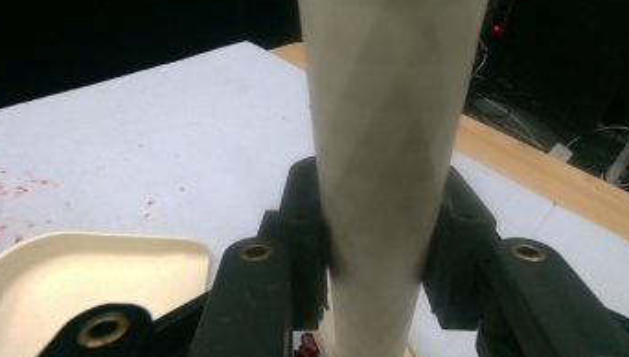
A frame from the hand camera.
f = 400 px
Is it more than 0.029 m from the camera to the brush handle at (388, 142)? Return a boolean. true
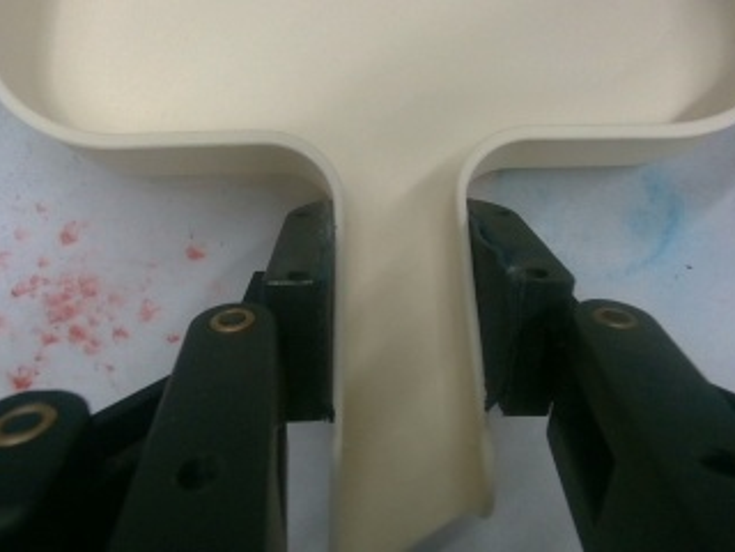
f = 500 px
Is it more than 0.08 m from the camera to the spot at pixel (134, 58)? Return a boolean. true
